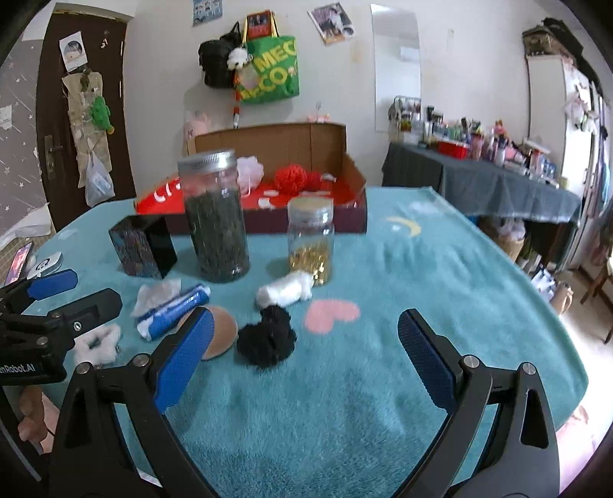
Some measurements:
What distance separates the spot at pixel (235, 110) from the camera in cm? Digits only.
119.5
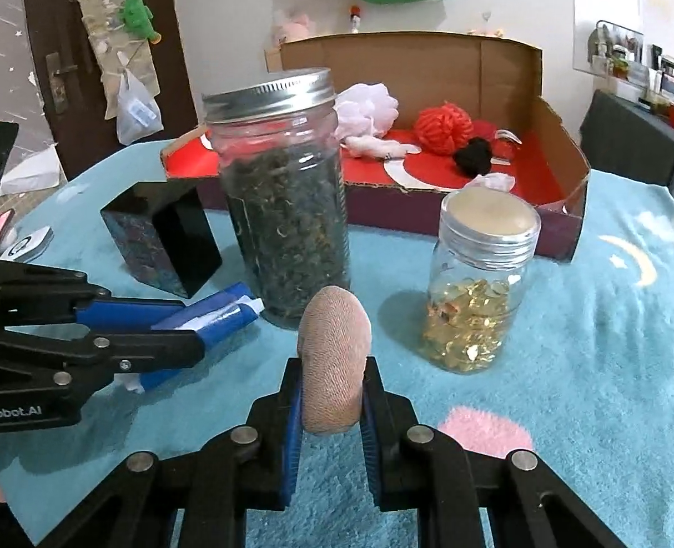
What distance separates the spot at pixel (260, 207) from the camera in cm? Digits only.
13.9
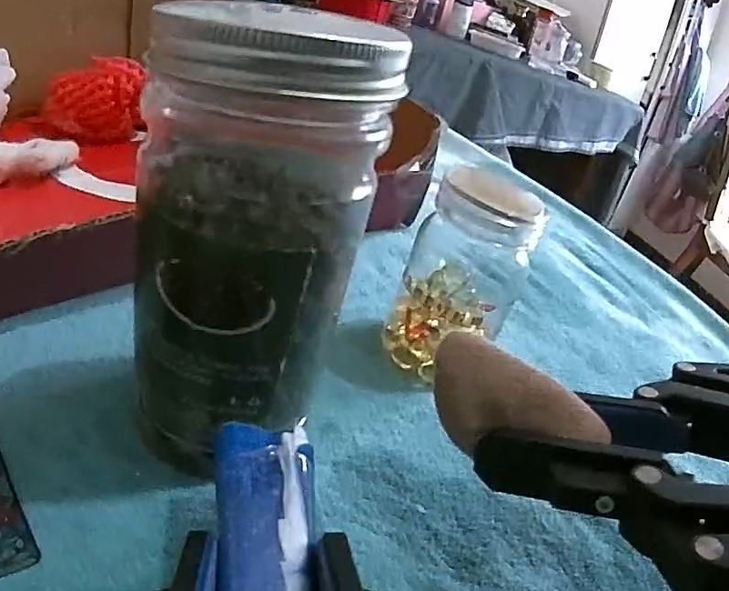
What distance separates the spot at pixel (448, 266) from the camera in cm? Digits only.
19.6
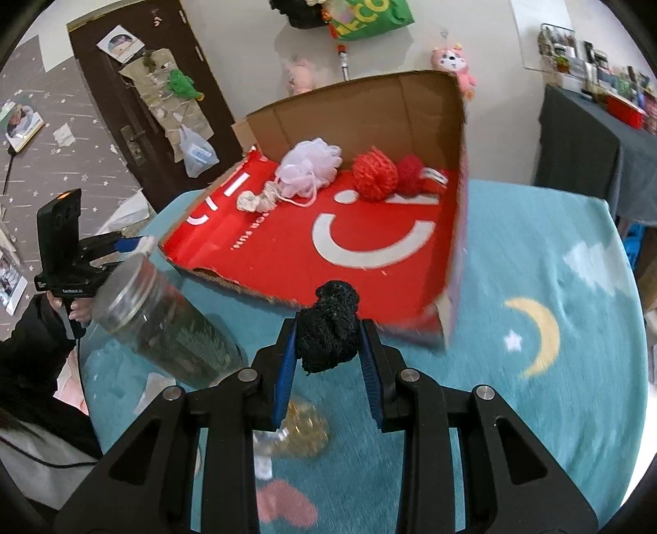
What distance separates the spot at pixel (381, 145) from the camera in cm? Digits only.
32.6
